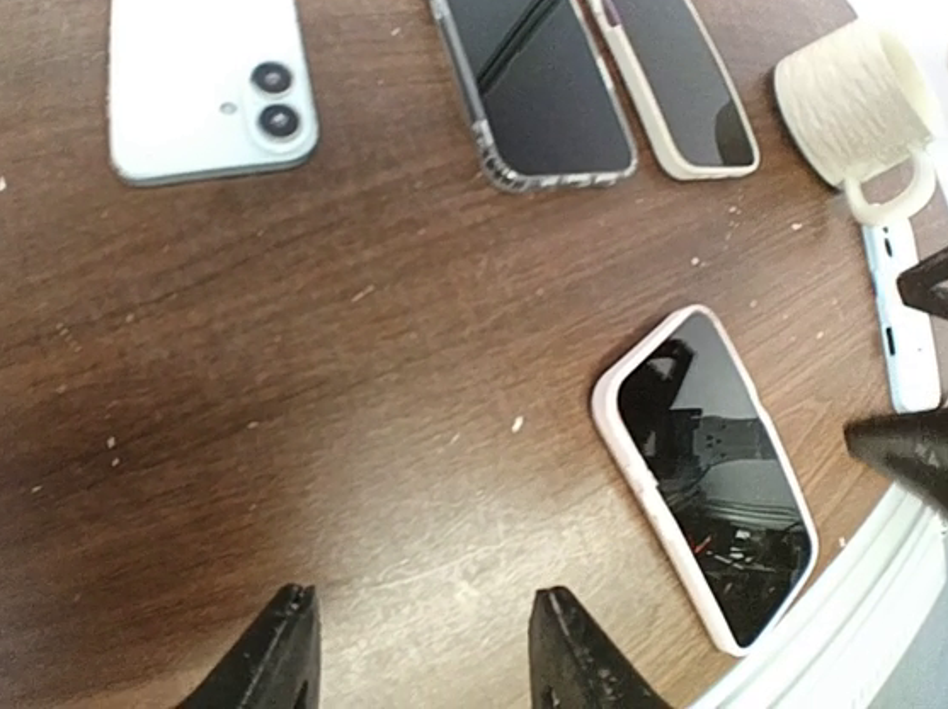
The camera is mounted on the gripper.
- If this photo were printed on thin paper and viewed from the back against a light, which side would the white phone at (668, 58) be on, right or left?
- left
- Would swinging the camera left bring the white phone closer to the middle of the image?
- no
